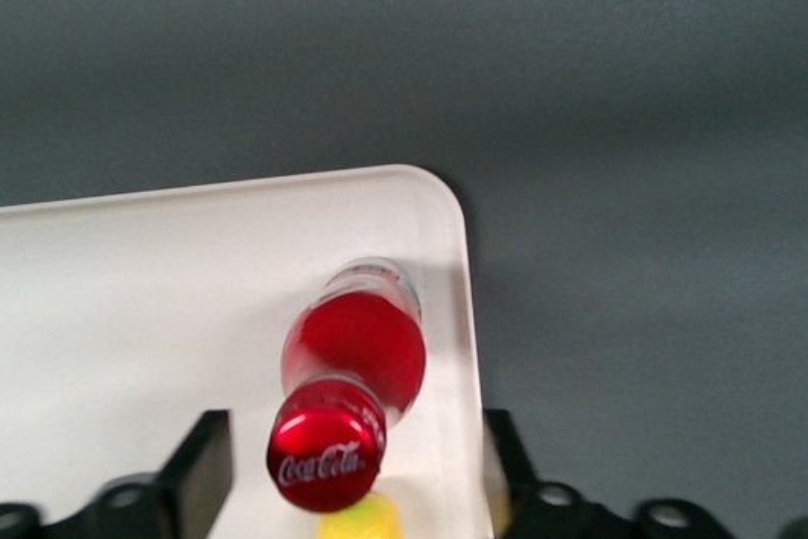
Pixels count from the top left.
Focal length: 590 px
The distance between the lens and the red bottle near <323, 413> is 5.3 inches.
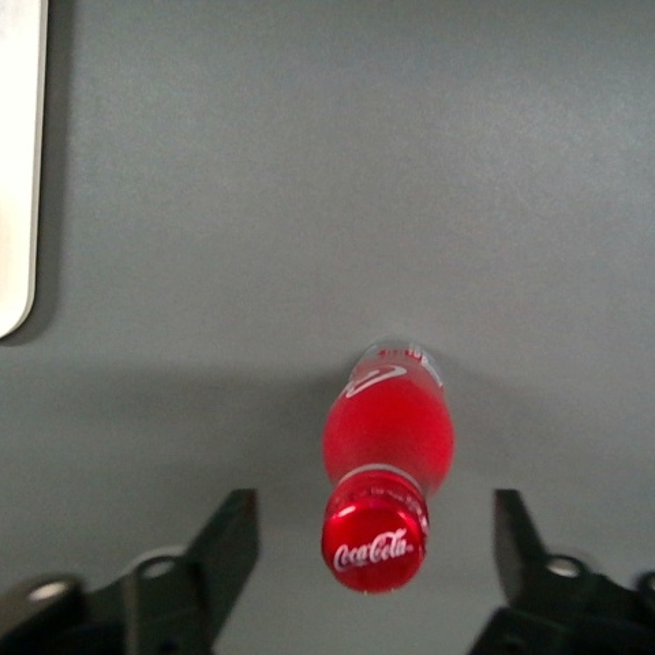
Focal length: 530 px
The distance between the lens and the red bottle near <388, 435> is 6.8 inches.
